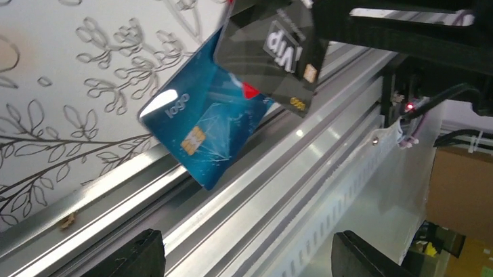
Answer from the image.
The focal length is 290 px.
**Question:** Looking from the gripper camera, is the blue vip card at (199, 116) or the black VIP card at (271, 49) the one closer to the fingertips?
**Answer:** the blue vip card

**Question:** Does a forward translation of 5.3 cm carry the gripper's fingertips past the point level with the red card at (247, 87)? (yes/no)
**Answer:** no

